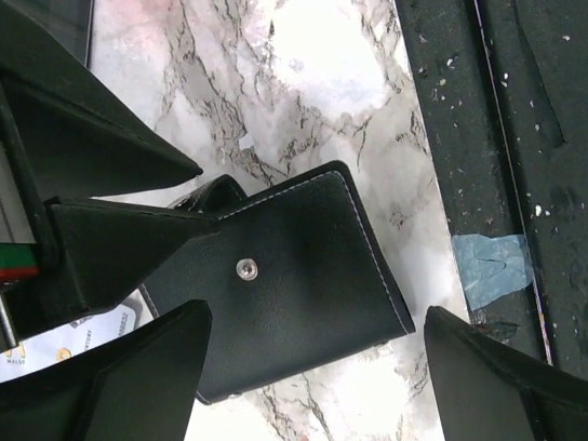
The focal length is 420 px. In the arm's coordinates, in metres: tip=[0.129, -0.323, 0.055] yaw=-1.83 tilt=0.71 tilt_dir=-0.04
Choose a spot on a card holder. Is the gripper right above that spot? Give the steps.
Card holder: pixel (293, 278)
Where the gripper would land: (324, 303)
Error right in the image ≈ -0.012 m
Error up in the image ≈ 0.009 m
Image right, in the arm's axes = (cos(yaw), sin(yaw)) = (cos(-1.83), sin(-1.83)) = (-0.256, -0.967)
Image up, in the arm's axes = (-sin(yaw), cos(yaw)) = (0.967, -0.256)
Move = error right * image right + error up * image up = -0.012 * (-0.256, -0.967) + 0.009 * (0.967, -0.256) = (0.012, 0.009) m
New position = tip + move = (0.129, -0.323) + (0.012, 0.009) = (0.141, -0.314) m
Distance to move = sqrt(0.012^2 + 0.009^2) = 0.015 m
Lined up (within 0.02 m)? 0.015 < 0.02, so yes
